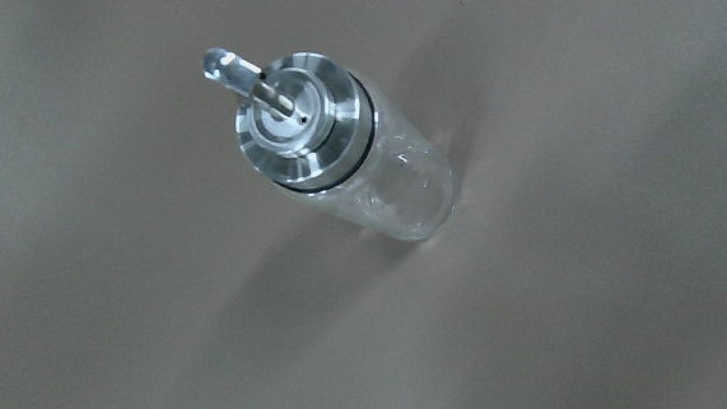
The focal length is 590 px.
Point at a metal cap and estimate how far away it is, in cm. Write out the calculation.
Pixel: (303, 121)
Edges: (236, 119), (373, 125)
Size in the image = sqrt((373 - 236)**2 + (125 - 119)**2) = 137 px
Physical size ~ 5.3 cm
Distance = focal length * physical size / size in the image = 590 * 5.3 / 137 = 22.8 cm
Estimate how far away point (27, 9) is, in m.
0.49
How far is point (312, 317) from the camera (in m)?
0.39
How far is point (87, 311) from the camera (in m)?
0.43
